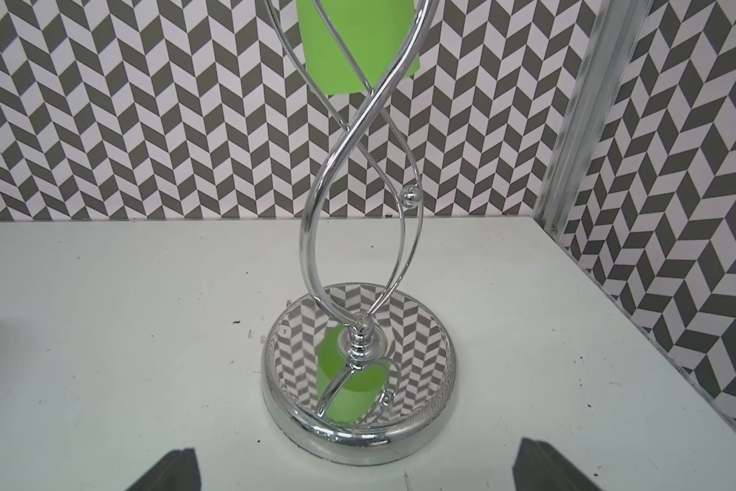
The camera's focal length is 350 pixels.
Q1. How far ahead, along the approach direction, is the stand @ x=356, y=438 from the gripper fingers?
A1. The stand @ x=356, y=438: 3.0 in.

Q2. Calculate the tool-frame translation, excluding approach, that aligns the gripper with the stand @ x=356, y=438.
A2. Shift 0.4 in right and 3.6 in down.

